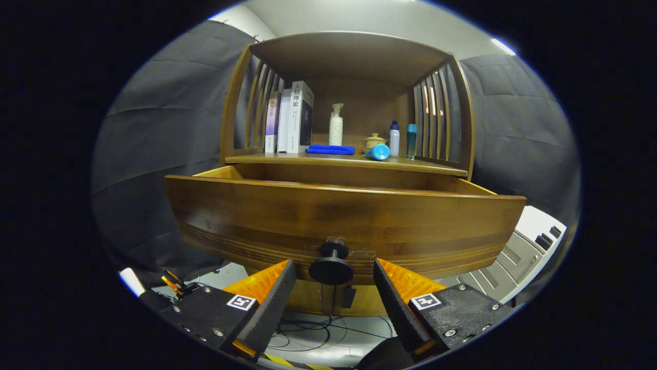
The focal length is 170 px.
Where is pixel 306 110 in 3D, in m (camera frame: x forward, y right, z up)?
(0.484, -0.084, 0.304)

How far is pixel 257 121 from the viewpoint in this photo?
41.1 centimetres

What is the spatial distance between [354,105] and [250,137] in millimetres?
406

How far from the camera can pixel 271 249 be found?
160 millimetres

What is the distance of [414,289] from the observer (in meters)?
0.083

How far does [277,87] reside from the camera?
0.462 meters

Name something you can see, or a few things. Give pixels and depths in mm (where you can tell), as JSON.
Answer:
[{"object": "drawer knob", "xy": [331, 264]}, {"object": "white pump bottle", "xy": [335, 124], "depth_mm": 493}, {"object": "small lidded ceramic pot", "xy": [373, 141], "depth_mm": 484}, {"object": "folded blue cloth", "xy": [330, 149], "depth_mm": 469}]

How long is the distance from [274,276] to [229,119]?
0.353 meters

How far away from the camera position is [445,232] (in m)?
0.136

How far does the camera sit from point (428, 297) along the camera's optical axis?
62mm

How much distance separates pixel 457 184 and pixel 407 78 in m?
0.503

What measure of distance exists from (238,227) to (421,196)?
18.3cm

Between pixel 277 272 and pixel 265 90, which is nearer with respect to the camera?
pixel 277 272

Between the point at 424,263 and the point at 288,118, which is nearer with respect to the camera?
the point at 424,263

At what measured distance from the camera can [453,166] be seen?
0.314 m

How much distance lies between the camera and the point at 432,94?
0.384 metres

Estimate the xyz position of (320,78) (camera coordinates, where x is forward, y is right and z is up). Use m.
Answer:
(0.528, -0.048, 0.519)

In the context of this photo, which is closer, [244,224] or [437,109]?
[244,224]
